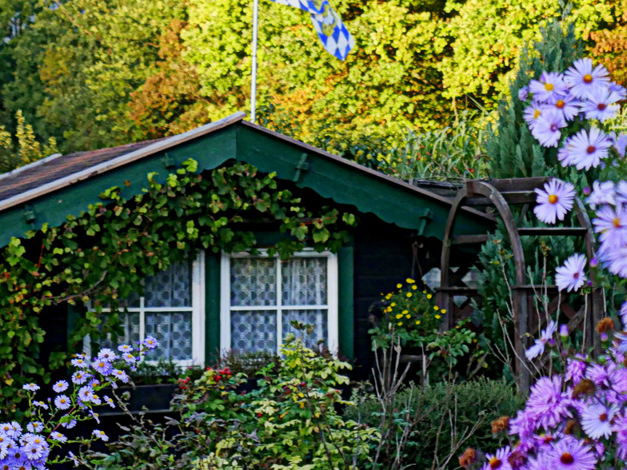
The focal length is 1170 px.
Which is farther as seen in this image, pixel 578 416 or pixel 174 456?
pixel 174 456

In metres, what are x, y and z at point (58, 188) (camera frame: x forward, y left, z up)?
(8.26, 1.74, 0.32)

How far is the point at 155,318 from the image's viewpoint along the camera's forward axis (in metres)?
9.13

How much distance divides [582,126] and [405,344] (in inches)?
258

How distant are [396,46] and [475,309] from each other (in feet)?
47.7

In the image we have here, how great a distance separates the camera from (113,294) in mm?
8694

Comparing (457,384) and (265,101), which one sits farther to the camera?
(265,101)

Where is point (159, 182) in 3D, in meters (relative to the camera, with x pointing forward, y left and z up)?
(8.73, 1.12, 0.38)

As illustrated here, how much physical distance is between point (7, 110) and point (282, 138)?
30.8 m

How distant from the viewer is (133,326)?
9.08 metres

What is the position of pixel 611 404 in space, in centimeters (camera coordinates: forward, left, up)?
(255, -66, -38)

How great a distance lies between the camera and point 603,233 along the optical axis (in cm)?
254

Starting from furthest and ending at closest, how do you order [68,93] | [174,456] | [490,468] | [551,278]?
[68,93]
[551,278]
[174,456]
[490,468]

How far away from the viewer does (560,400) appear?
106 inches

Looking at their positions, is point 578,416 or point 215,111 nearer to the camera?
point 578,416

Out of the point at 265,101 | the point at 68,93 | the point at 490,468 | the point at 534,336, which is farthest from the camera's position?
the point at 68,93

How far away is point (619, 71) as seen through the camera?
65.0ft

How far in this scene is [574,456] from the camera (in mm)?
2475

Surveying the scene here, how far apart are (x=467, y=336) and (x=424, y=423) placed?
2233mm

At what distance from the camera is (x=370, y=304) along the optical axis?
964 cm

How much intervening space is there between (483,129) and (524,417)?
11843 mm

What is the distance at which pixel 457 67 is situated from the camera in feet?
72.4

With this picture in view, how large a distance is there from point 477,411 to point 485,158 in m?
5.44
